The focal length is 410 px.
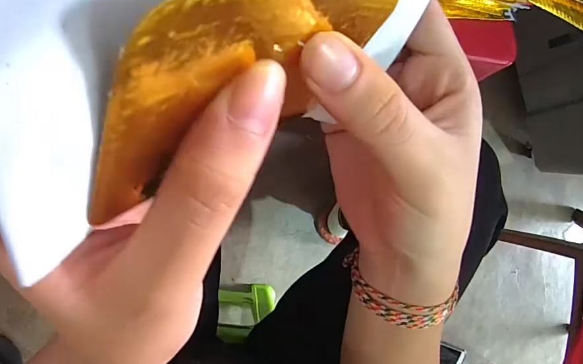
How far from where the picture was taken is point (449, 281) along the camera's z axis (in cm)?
18.1

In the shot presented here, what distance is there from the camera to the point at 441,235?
14.1 cm

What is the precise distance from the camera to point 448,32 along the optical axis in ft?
0.44

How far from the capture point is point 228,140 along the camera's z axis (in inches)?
3.32

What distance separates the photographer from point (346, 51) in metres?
0.10
